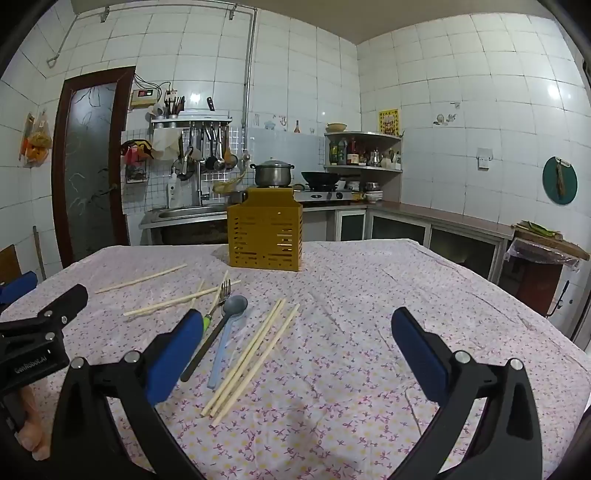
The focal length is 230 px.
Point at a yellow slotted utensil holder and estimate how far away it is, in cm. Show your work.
Pixel: (265, 236)
Edge pixels: (227, 229), (302, 229)
Size in the image = 302 − 227 = 75 px
Physical size ≈ 15.7 cm
Depth = focal length × physical size / size in the image = 230 × 15.7 / 75 = 48.1 cm
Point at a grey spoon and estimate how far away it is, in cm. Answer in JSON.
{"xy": [231, 314], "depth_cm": 29.4}
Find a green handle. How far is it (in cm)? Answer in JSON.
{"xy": [221, 295], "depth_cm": 34.7}
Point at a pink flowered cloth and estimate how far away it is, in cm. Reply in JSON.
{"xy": [351, 369], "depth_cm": 20.3}
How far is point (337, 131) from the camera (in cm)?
192.6
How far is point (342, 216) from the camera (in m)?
1.56
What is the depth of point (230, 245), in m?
0.47
